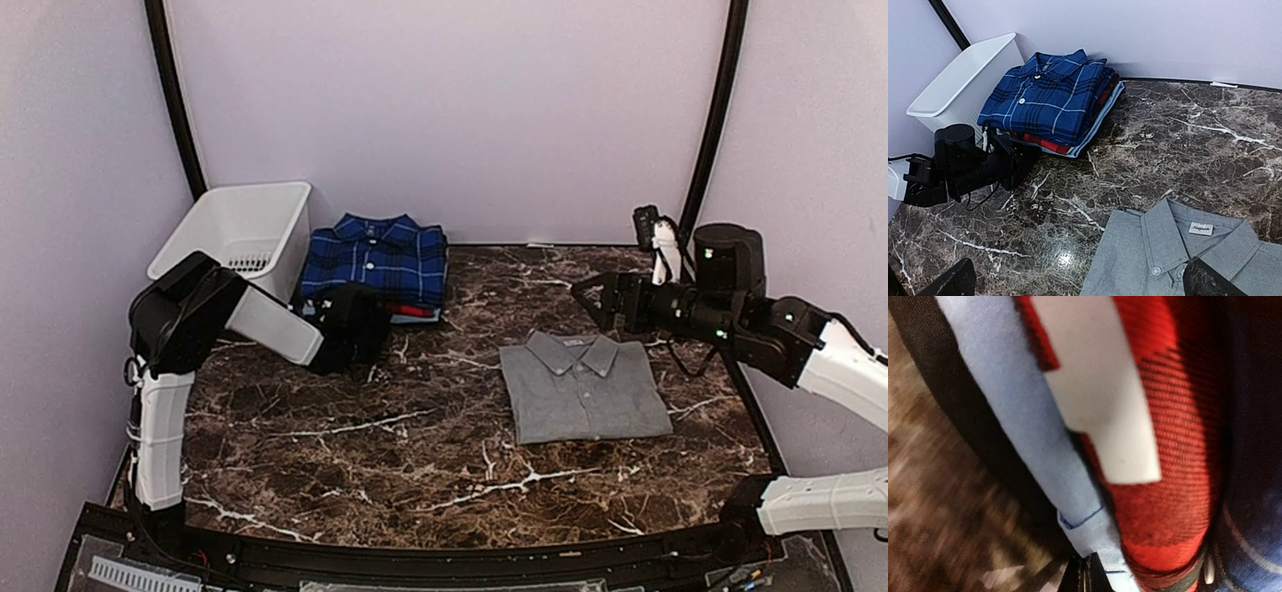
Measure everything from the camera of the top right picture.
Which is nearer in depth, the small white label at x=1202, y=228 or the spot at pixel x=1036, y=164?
the small white label at x=1202, y=228

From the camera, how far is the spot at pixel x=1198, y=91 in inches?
about 19.7 inches

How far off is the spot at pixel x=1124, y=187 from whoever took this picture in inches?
about 16.5 inches

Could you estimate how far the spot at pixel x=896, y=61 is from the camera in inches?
about 23.8 inches

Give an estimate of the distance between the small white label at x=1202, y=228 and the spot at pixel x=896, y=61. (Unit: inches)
about 35.4 inches

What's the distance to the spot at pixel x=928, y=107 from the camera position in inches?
about 26.9 inches

